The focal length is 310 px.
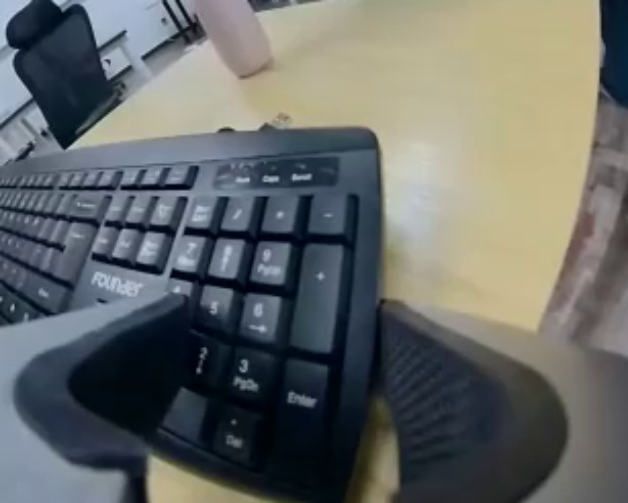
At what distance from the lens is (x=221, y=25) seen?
0.802 feet

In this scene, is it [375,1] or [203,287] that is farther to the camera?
[375,1]

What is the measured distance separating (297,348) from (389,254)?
0.225 feet

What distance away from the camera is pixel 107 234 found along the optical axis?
11.2cm

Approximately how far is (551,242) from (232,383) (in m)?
0.129

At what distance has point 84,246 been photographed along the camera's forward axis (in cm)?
11.4

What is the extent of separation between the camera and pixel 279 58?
30.3 centimetres

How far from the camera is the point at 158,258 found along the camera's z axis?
4.18 inches

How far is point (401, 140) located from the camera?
17.5cm

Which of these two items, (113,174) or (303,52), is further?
(303,52)

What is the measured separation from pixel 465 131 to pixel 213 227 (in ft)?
0.480

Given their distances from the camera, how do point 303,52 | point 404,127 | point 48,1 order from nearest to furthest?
point 404,127
point 303,52
point 48,1

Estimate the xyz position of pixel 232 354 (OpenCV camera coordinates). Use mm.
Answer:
(-24, 32, 96)

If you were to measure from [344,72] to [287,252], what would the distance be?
0.693 ft

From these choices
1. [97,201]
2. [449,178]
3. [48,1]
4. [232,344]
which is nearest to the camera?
[232,344]

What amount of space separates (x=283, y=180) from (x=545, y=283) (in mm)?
107

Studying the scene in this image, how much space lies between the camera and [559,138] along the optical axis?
0.135 meters

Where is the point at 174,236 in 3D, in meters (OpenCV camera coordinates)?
(-0.051, -0.004, 0.109)

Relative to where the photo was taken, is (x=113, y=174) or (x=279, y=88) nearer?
(x=113, y=174)

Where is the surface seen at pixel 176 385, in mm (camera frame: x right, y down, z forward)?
(-40, 43, 92)

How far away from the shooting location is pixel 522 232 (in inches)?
4.87

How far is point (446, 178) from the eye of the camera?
0.151 metres

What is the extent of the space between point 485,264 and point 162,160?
14.1cm
